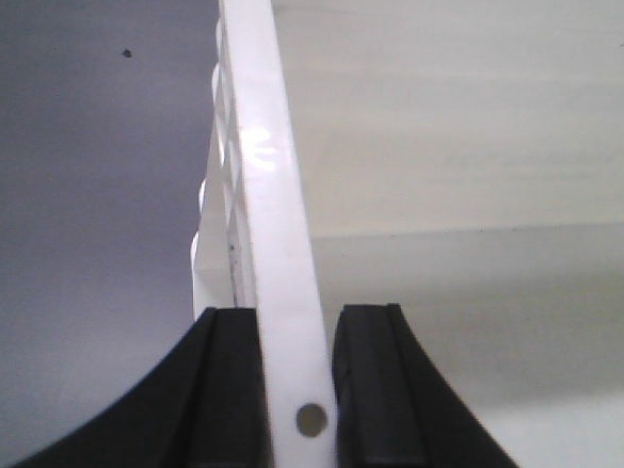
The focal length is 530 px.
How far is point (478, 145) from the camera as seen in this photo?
0.310 metres

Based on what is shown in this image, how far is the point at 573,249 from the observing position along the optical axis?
635 millimetres

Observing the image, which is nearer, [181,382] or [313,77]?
[181,382]

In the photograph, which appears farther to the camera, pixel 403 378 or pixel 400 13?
pixel 400 13

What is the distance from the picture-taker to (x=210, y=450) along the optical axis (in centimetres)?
7.4

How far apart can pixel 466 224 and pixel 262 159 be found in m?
0.472

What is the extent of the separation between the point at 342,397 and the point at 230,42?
89 millimetres

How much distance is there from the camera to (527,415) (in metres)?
0.387

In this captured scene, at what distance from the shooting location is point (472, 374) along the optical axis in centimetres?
41.5

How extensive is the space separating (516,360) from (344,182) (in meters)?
0.231

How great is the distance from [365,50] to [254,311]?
140mm

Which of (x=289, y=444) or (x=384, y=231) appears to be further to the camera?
(x=384, y=231)

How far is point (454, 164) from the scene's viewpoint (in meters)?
0.330

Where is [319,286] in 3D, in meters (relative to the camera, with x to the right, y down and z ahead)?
(0.006, 0.040, 0.407)

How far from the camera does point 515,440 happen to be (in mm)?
362

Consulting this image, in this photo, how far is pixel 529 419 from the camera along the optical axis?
384mm

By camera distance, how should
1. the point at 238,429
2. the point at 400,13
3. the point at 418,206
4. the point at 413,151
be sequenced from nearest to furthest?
the point at 238,429 → the point at 400,13 → the point at 413,151 → the point at 418,206

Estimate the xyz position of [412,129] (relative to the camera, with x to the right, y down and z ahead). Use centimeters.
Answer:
(5.4, -5.6, 28.3)

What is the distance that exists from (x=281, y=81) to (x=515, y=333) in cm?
41.9

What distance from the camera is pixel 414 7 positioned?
18.7 cm

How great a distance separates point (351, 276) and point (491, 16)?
0.917ft

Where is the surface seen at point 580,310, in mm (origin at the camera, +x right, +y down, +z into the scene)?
(270, 77, 542)

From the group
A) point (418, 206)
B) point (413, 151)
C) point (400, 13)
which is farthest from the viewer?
point (418, 206)
